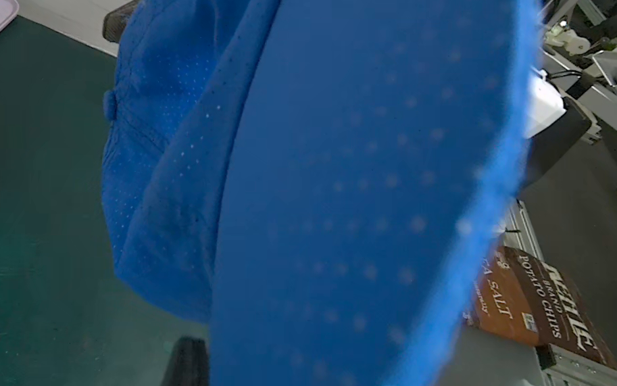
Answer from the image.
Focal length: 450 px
### distance camera pixel (538, 343)
Report lengths in millimeters. Digits only.
829

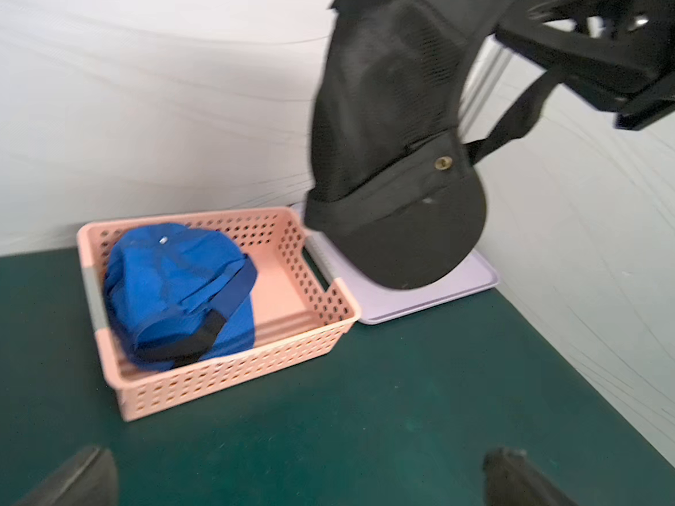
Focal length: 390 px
### distance camera pixel (201, 220)
Report lengths in millimeters. Digits only.
496

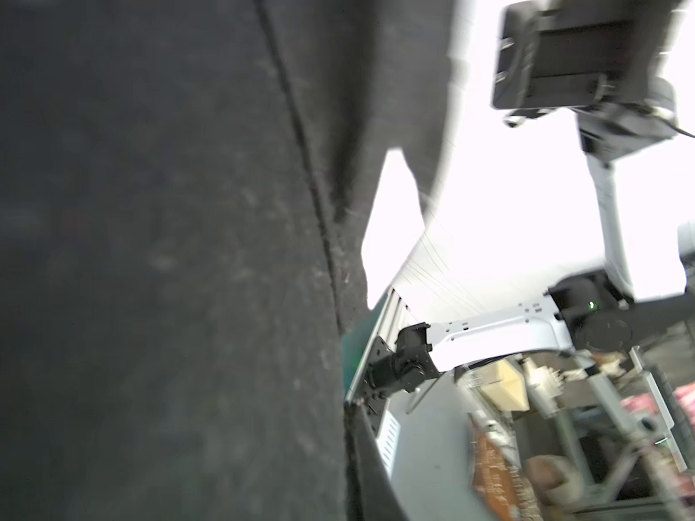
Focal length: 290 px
### distance camera pixel (464, 486)
Report lengths in millimeters. Digits only.
619

